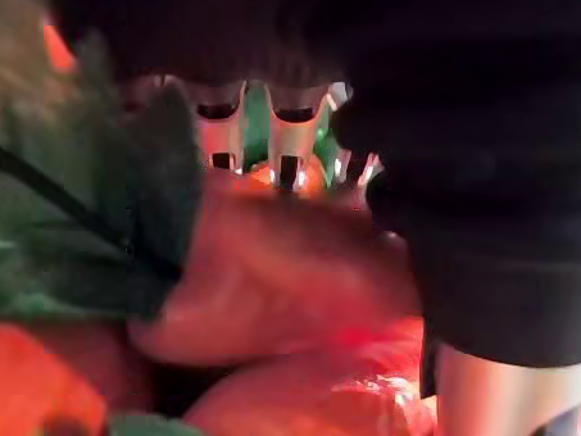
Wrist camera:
Say the depth of the surface at (405, 28).
A. 17 millimetres
B. 34 millimetres
C. 65 millimetres
C.
Say the depth of the surface at (234, 30).
A. 91 millimetres
B. 178 millimetres
A.
Say the depth of the surface at (8, 223).
A. 103 millimetres
B. 463 millimetres
C. 219 millimetres
A.
Say the depth of the surface at (73, 412).
A. 78 millimetres
B. 357 millimetres
C. 167 millimetres
A.
Say the depth of the surface at (402, 62).
A. 144 millimetres
B. 70 millimetres
B.
Say the depth of the surface at (80, 76).
A. 259 millimetres
B. 67 millimetres
C. 105 millimetres
D. 165 millimetres
C.
Quick one: depth of the surface at (225, 330)?
A. 165 millimetres
B. 99 millimetres
C. 60 millimetres
D. 36 millimetres
B.
